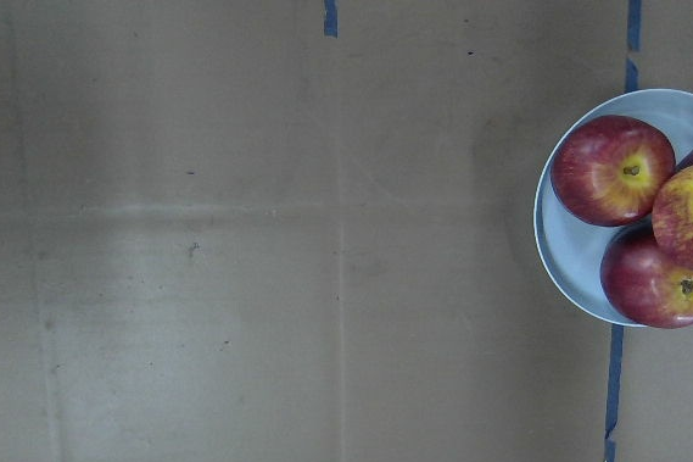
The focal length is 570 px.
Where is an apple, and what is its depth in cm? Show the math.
Pixel: (614, 161)
Edge pixels: (563, 141), (655, 195)
Apparent size = sqrt((655 - 563)**2 + (195 - 141)**2) = 107 px
Real size ~ 7.3 cm
Distance from the camera = focal length * real size / apparent size = 570 * 7.3 / 107 = 38.9 cm
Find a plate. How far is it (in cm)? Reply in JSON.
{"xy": [570, 244], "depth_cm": 46.5}
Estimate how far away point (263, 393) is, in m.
0.489
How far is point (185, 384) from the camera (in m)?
0.487
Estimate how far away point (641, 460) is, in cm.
50.2
